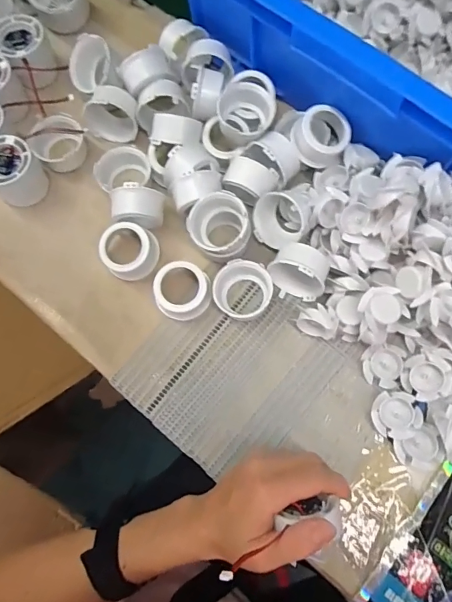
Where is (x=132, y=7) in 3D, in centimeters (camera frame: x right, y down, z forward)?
(-10.9, -34.4, 49.7)

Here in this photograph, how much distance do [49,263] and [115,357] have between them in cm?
12.4

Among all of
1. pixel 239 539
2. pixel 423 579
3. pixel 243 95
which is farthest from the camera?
pixel 243 95

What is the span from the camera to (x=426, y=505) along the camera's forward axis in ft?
1.122

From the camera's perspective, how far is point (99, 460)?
105.1 centimetres

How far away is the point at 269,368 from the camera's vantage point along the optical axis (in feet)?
1.258

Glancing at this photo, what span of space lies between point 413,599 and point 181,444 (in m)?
0.220

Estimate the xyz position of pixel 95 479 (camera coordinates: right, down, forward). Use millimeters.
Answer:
(-329, 451, 1055)

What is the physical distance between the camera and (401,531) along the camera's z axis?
0.338m

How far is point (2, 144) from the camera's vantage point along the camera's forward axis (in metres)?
0.411

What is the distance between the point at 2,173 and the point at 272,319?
28.8cm

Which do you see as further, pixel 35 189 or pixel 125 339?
pixel 35 189

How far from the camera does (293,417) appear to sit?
1.214 ft

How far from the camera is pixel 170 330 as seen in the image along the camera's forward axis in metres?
0.395

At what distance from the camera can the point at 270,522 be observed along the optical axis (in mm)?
289

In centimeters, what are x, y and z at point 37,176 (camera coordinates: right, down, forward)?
(-19.5, -12.9, 44.0)

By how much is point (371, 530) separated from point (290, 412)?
0.374 feet

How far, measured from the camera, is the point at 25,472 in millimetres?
635

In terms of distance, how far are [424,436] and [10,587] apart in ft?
1.152

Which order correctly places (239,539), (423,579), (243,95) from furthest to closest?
(243,95) → (423,579) → (239,539)

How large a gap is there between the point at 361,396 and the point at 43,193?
379mm

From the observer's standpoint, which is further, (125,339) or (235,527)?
(125,339)

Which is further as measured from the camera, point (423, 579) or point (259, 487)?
point (423, 579)
